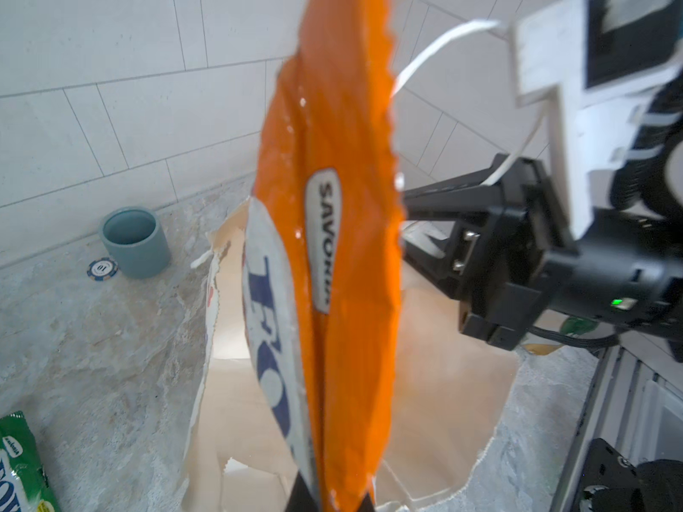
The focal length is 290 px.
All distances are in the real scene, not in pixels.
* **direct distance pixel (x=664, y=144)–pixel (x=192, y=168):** 23.9 inches
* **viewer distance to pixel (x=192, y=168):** 21.6 inches
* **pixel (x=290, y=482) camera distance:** 10.8 inches
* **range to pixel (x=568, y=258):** 5.0 inches
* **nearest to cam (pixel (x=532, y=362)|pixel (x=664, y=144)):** pixel (x=664, y=144)
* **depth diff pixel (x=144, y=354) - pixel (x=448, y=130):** -10.9 inches
